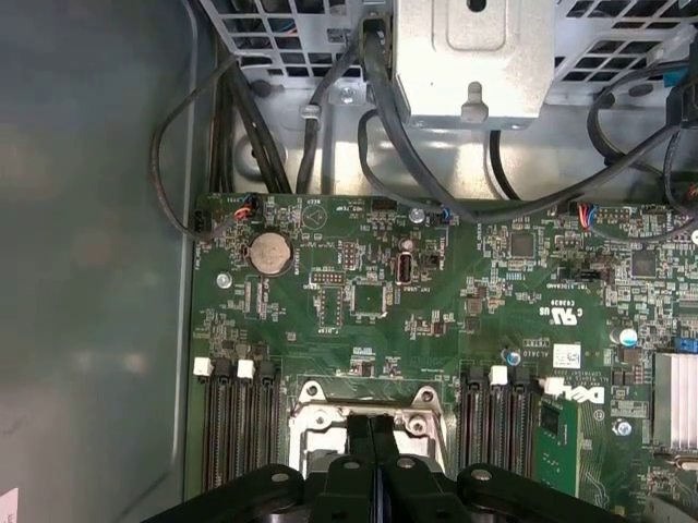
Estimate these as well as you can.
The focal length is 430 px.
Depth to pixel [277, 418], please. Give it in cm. about 21.0 cm
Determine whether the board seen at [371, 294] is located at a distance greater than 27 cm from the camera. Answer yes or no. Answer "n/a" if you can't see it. no
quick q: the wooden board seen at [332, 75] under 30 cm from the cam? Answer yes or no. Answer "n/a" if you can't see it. n/a
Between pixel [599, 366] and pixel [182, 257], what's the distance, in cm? about 20.8 cm
